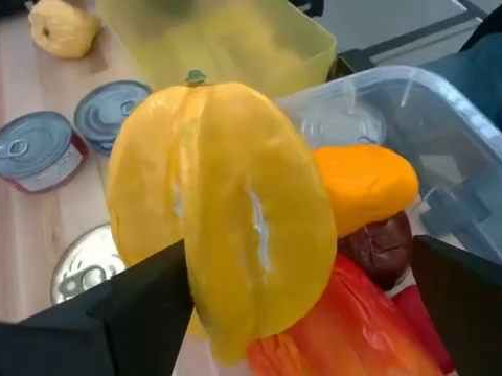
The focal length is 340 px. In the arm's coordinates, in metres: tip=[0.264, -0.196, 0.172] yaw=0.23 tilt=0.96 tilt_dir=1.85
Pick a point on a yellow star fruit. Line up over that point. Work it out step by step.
Yellow star fruit: pixel (228, 213)
Spot straight below the gripper: (312, 250)
Offset right in the image ~ -0.023 m
Offset up in the image ~ 0.001 m
Image right, in the arm's axes = (cos(yaw), sin(yaw)) = (cos(0.23), sin(0.23)) = (0.974, 0.228)
Image up, in the arm's axes = (-sin(yaw), cos(yaw)) = (-0.228, 0.974)
Move = offset right * image right + offset up * image up = -0.023 * (0.974, 0.228) + 0.001 * (-0.228, 0.974) = (-0.023, -0.004) m
New position = tip + move = (0.264, -0.196) + (-0.023, -0.004) = (0.241, -0.200) m
Length of the move = sqrt((-0.023)**2 + (-0.004)**2) = 0.023 m
Lined up to begin with (within 0.02 m)? 0.023 >= 0.02, so no
